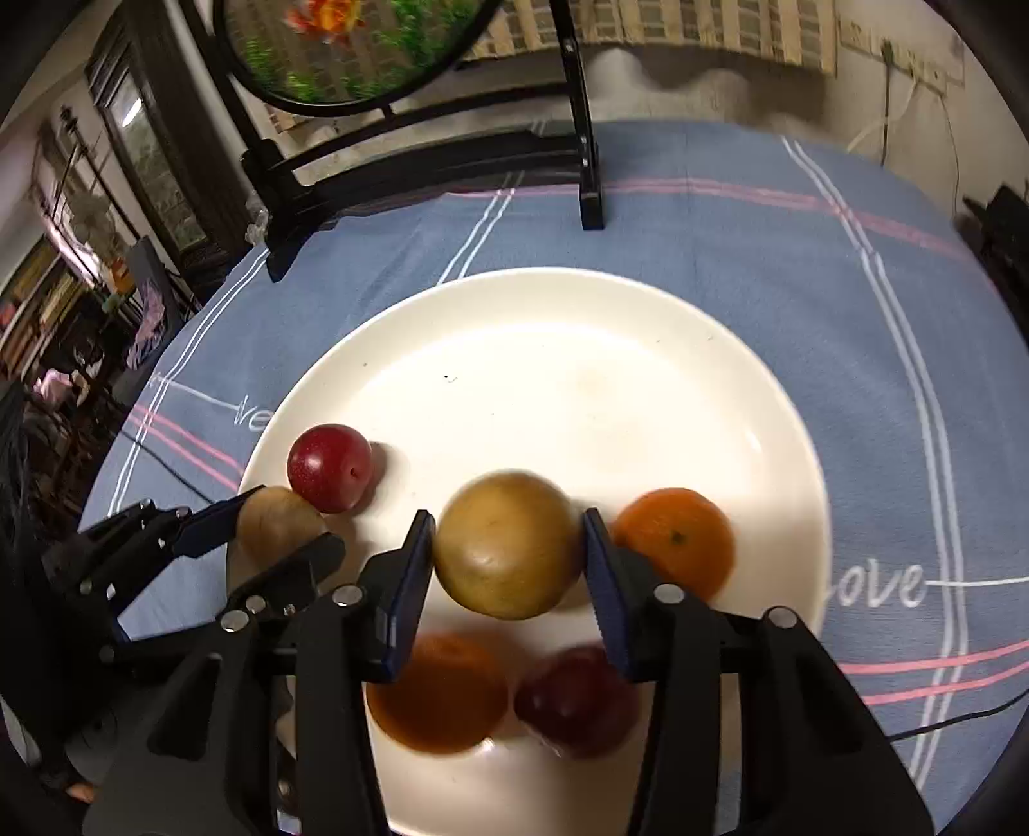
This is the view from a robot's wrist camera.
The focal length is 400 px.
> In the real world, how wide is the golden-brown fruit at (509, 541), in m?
0.041m.
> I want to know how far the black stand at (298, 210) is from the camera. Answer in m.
0.368m.
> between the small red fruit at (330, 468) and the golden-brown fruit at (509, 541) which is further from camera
The small red fruit.
